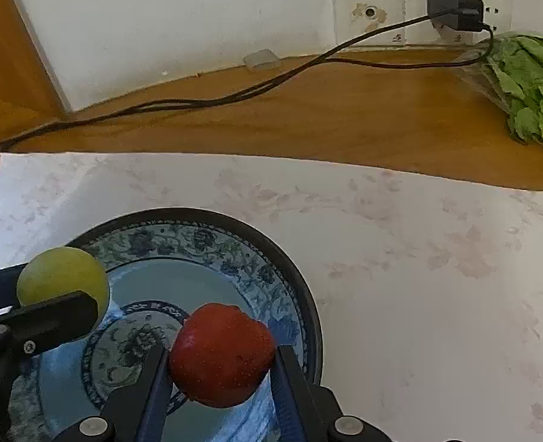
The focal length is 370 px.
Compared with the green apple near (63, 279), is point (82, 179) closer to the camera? No
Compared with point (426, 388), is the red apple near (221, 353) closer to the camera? Yes
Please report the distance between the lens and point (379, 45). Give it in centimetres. 39.4 centimetres
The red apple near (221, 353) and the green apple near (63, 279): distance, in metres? 0.084 metres
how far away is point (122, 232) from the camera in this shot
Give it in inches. 8.3 inches
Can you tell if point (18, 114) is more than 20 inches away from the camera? No
